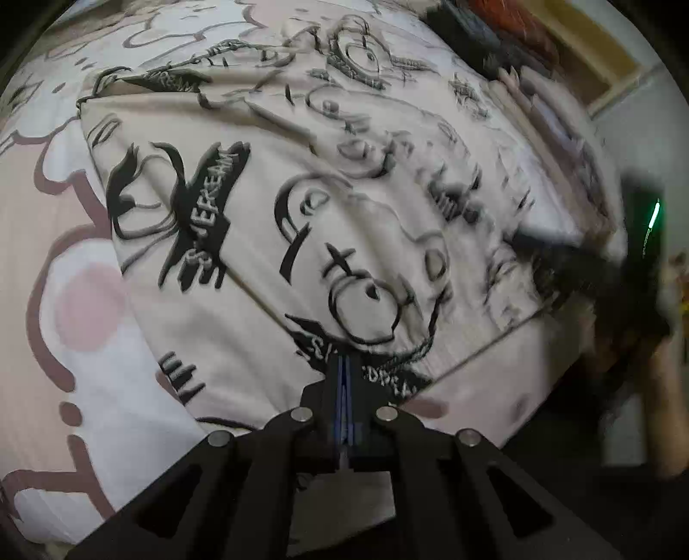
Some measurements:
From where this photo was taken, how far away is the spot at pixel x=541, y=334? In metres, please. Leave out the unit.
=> 0.176
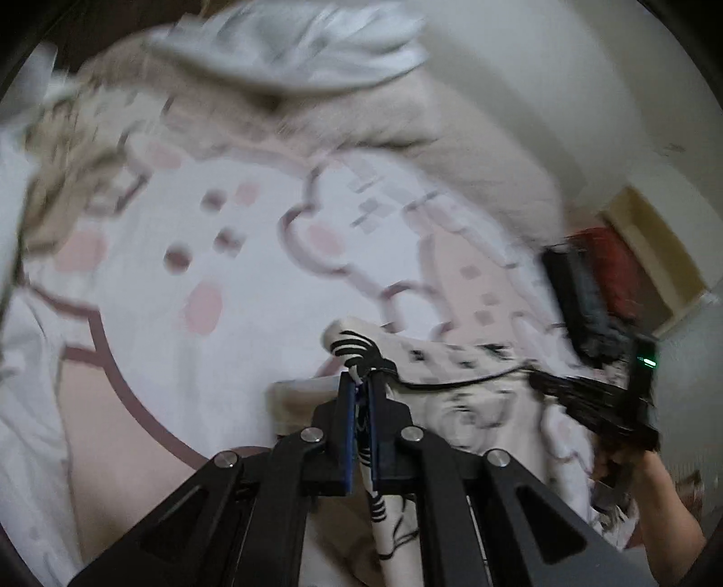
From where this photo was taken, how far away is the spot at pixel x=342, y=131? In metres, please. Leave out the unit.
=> 0.401
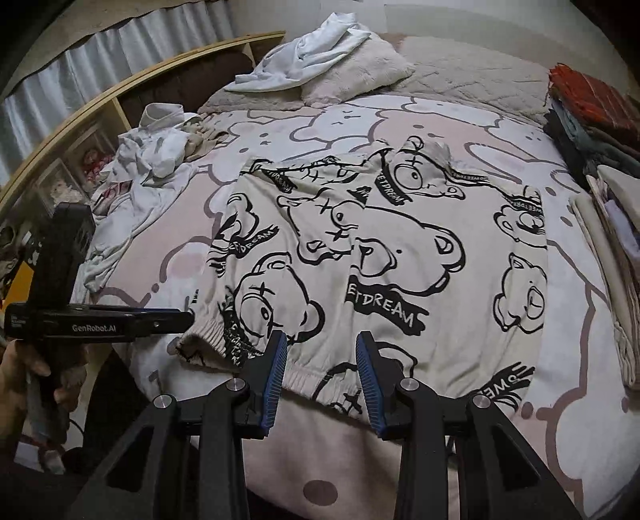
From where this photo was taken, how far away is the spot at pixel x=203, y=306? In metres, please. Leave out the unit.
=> 0.208
